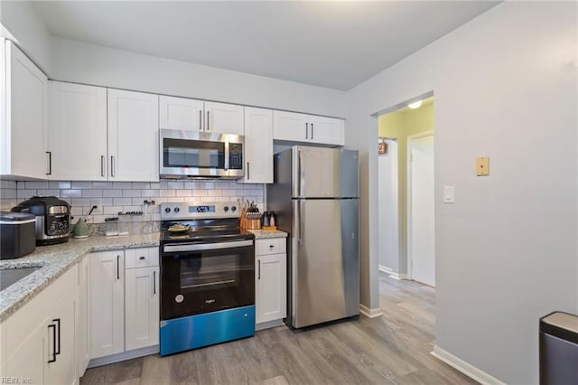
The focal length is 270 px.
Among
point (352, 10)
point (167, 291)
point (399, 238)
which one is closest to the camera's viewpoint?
point (352, 10)

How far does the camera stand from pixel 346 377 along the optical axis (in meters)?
1.93

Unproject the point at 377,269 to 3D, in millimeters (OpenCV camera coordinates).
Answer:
(966, 848, 2939)

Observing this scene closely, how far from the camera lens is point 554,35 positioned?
1521mm

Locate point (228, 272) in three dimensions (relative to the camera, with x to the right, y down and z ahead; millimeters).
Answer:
(-537, 715, 2395)

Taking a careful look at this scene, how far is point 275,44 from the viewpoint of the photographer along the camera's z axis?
7.37ft

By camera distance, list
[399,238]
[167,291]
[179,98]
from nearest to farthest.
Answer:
[167,291] < [179,98] < [399,238]

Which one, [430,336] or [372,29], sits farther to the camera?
[430,336]

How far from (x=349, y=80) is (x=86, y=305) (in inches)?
123

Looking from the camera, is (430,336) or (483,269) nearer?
(483,269)

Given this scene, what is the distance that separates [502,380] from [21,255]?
3.11 m

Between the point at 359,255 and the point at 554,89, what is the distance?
2078 millimetres

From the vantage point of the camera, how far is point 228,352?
2.23 metres

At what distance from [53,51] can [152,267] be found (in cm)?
190

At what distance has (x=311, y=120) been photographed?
10.3ft

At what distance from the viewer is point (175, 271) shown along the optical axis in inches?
85.5

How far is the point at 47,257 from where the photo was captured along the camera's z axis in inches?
64.4

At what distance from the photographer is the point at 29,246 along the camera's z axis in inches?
66.0

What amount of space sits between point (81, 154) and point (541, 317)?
341 cm

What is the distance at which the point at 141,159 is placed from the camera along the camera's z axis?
2422 millimetres

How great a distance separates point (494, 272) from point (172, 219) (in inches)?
107

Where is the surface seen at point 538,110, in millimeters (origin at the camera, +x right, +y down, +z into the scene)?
(1480, -484, 1587)
